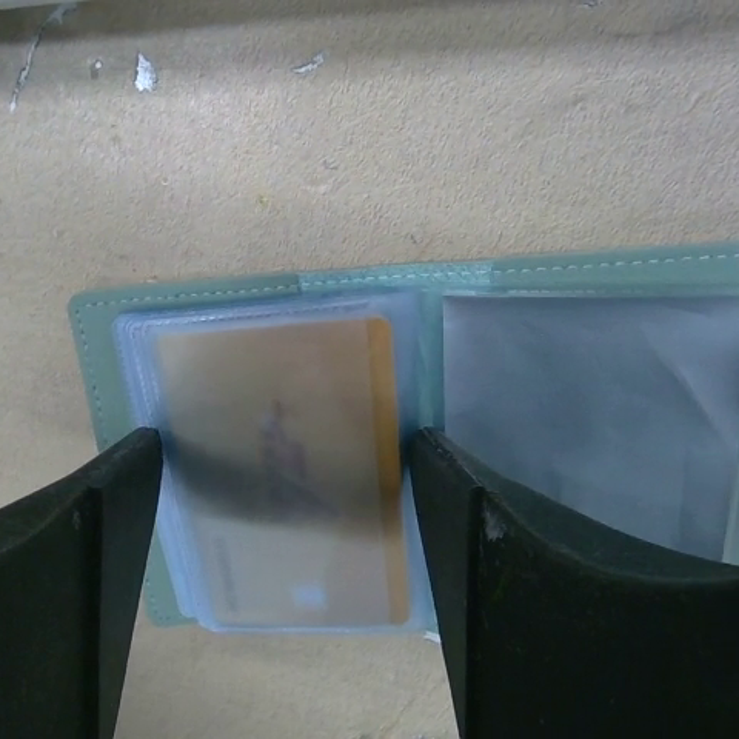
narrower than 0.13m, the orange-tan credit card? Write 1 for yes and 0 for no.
1
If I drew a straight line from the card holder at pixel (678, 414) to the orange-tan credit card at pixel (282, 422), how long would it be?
Roughly 0.088m.
